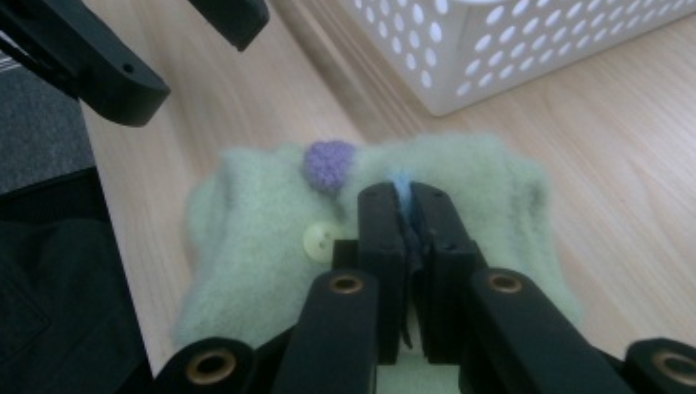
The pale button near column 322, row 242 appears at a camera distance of 9.8 centimeters.
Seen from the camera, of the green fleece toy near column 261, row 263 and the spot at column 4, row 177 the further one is the spot at column 4, row 177.
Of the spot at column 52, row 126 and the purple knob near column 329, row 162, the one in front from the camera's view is the purple knob near column 329, row 162.
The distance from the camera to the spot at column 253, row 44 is 26.1 centimeters.
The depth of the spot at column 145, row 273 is 18.7 centimeters.
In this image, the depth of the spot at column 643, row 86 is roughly 25.4 centimeters.
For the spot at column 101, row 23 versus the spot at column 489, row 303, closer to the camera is the spot at column 489, row 303.
